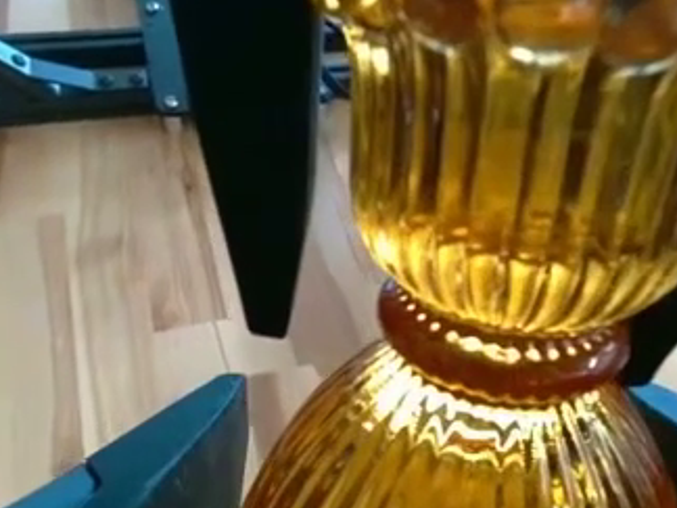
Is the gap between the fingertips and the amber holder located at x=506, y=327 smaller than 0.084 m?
yes
